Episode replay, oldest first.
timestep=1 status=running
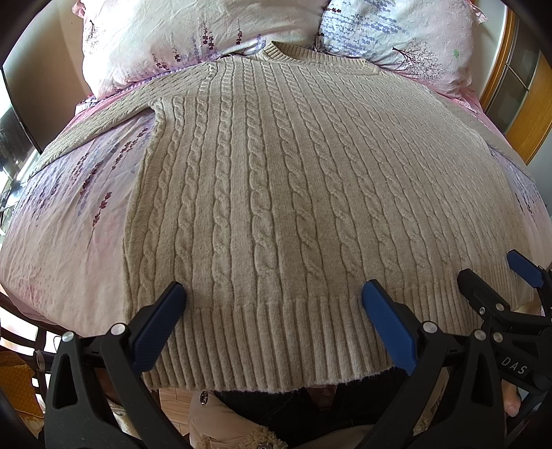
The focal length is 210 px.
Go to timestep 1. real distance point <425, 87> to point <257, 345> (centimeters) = 50.1
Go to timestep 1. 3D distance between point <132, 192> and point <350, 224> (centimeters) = 16.3
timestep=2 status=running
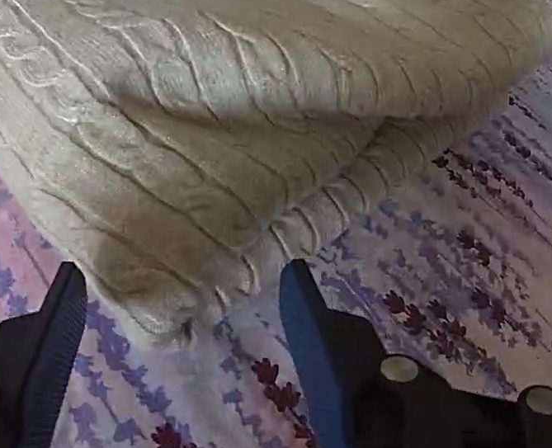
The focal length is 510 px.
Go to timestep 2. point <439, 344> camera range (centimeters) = 18.1
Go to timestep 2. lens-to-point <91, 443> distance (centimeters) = 13.2
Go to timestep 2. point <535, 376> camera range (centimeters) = 17.9
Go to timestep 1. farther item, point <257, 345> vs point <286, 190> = point <286, 190>
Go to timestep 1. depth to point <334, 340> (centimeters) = 9.6
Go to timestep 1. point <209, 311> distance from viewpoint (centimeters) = 10.4
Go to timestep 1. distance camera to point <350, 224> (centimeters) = 13.0
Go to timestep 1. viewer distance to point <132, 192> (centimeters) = 13.9
